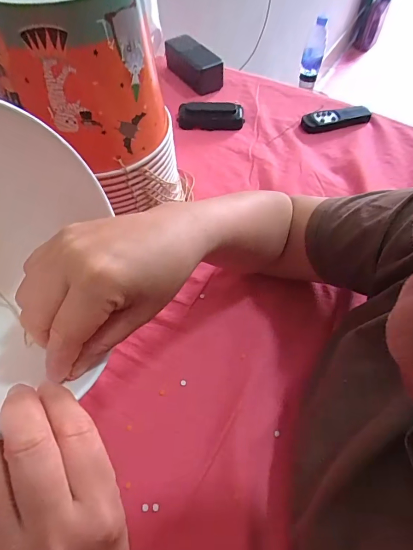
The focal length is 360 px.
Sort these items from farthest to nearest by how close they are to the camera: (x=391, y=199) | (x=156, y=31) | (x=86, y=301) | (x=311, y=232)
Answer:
(x=156, y=31) > (x=311, y=232) > (x=391, y=199) > (x=86, y=301)

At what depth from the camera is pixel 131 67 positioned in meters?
0.291

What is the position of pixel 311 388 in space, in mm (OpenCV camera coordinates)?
(95, 103, 326)

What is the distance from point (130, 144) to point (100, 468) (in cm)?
26.7

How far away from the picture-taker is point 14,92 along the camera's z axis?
28.7cm

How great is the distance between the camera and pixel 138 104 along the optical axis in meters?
0.315

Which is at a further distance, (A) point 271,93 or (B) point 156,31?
(A) point 271,93

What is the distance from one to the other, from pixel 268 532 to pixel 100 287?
0.251 m

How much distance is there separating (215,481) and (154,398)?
0.091 metres

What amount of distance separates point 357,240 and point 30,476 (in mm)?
283

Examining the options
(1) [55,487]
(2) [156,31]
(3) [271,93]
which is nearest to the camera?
(1) [55,487]

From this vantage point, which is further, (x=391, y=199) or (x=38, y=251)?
(x=391, y=199)

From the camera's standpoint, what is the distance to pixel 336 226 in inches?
12.68

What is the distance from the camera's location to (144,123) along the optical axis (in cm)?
33.0

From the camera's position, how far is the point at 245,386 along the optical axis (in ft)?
1.179

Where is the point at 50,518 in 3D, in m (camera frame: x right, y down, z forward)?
(-0.062, 0.098, 0.144)

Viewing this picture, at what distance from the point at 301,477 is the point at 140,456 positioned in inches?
5.54

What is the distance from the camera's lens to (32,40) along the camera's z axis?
0.818ft

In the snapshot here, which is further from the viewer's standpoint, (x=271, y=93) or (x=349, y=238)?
(x=271, y=93)

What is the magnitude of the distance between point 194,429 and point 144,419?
0.159ft

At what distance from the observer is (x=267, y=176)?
0.521m

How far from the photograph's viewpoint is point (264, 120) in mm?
608

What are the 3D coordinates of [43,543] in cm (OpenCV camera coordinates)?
(-6.4, 10.6, 14.1)
